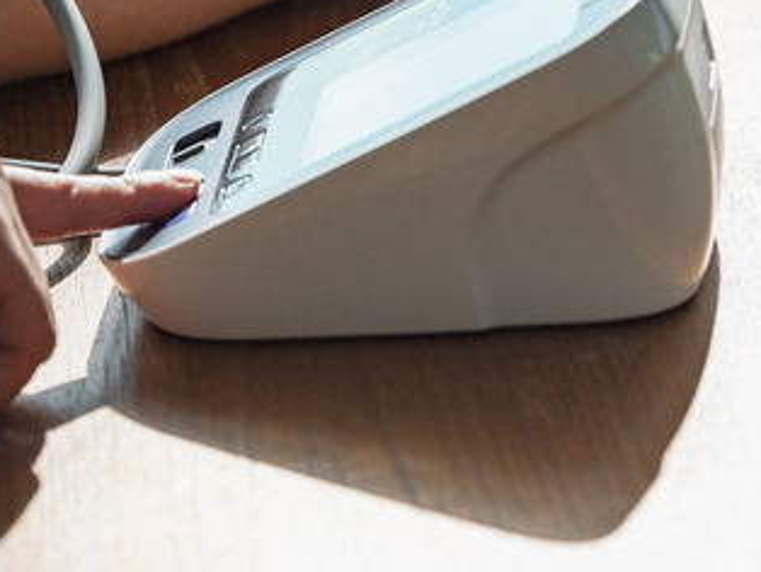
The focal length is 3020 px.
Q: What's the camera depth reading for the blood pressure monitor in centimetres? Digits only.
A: 67.6
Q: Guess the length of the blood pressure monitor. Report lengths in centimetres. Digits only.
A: 14.4
